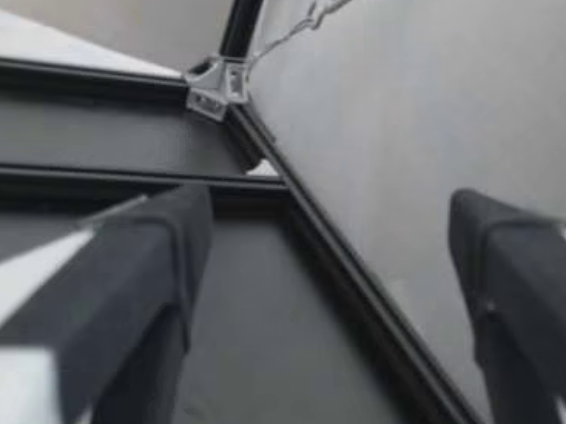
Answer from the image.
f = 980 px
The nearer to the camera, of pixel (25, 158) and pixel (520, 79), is pixel (520, 79).
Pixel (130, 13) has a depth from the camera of 87.5 cm.
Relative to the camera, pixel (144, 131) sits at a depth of 80.8 cm.
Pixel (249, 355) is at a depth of 59.6 cm.
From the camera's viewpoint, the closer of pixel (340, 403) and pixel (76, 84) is pixel (340, 403).
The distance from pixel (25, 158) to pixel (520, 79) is 35.1 cm.
